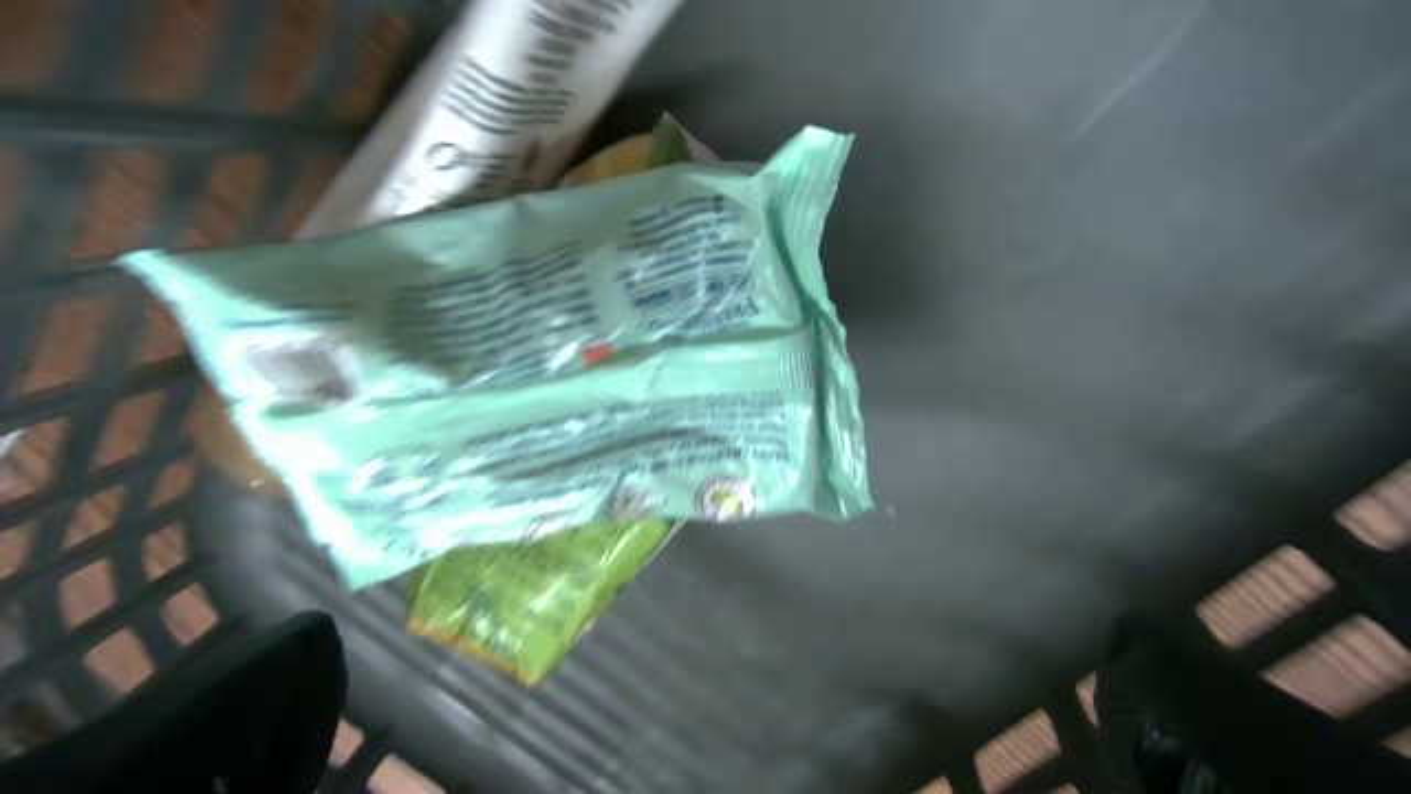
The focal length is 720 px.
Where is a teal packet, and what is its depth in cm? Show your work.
Location: (532, 365)
Endpoints: (243, 431), (839, 320)
Apparent size = √((839 - 243)² + (431 - 320)²) = 606 px
True size ≈ 11.5 cm
Depth = focal length · true size / apparent size = 720 · 11.5 / 606 = 13.7 cm
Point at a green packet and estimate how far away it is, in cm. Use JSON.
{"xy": [508, 596], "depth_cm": 17.0}
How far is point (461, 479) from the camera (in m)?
0.137
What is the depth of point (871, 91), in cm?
16.7
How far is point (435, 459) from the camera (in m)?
0.135
